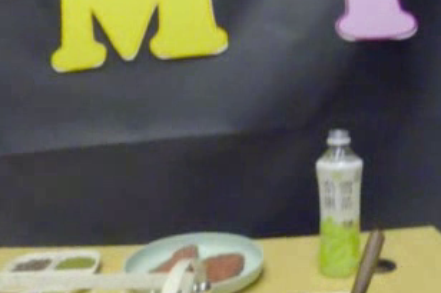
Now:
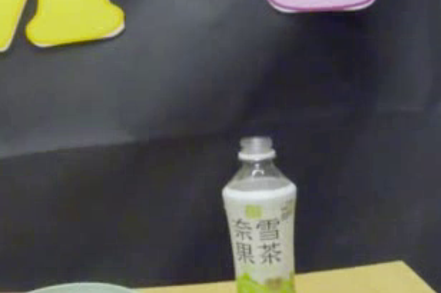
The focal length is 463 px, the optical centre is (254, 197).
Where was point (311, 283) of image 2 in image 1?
[371, 239]
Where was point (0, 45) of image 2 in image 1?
[128, 55]
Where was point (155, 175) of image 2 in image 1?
[252, 158]
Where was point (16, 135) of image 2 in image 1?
[143, 125]
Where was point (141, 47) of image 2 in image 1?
[241, 62]
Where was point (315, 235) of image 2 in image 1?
[373, 205]
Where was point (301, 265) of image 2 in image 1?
[359, 231]
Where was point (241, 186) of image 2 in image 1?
[332, 159]
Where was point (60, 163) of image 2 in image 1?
[178, 148]
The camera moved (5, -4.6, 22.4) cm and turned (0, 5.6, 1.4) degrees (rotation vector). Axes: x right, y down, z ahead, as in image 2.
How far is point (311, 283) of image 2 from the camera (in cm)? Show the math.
Same point in image 1: (371, 239)
Lens distortion: too large to triangulate
Depth by eye ≈ 54.0 cm
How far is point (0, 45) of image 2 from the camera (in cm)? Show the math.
Same point in image 1: (128, 55)
Lens distortion: too large to triangulate
Depth by eye ≈ 57.6 cm
